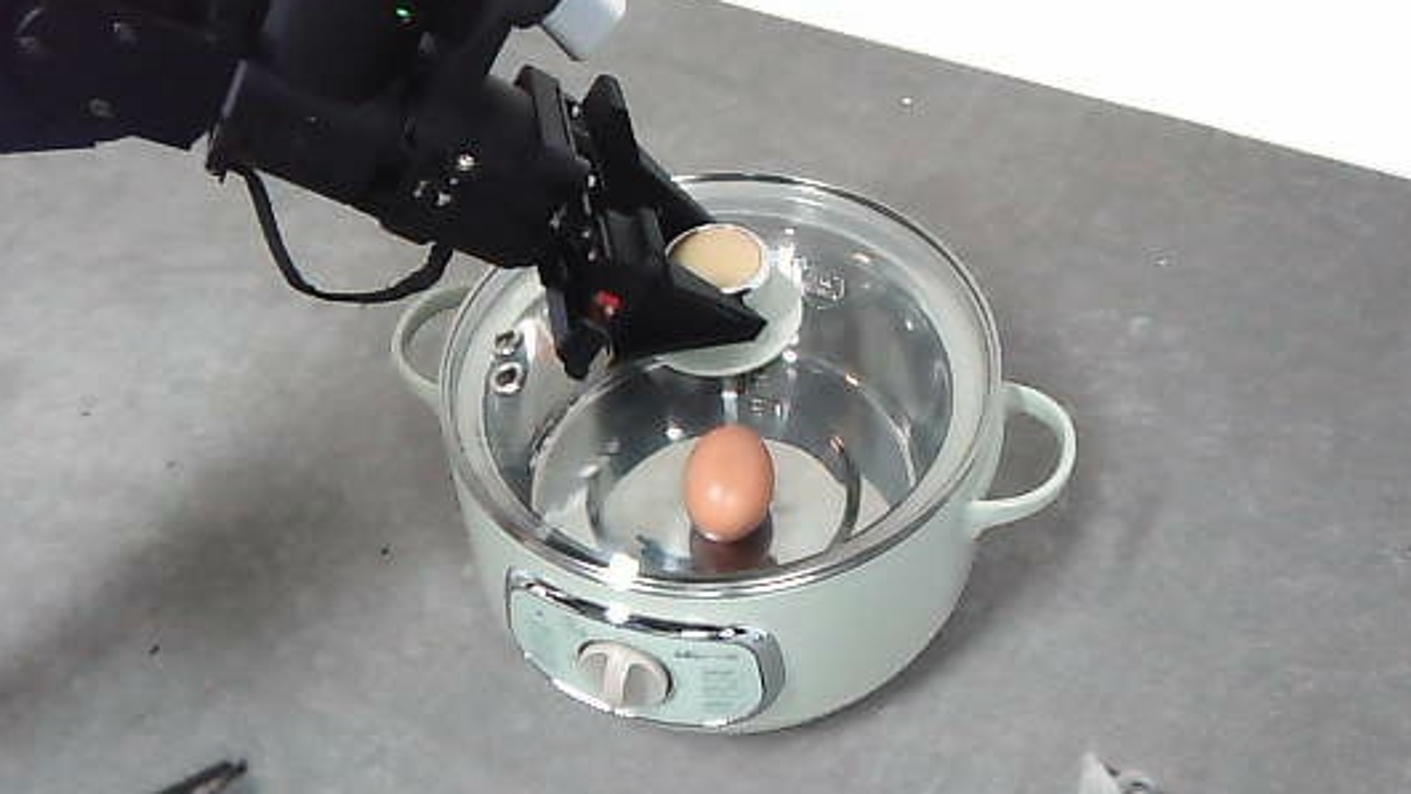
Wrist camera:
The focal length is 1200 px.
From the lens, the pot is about twenty-three inches away.
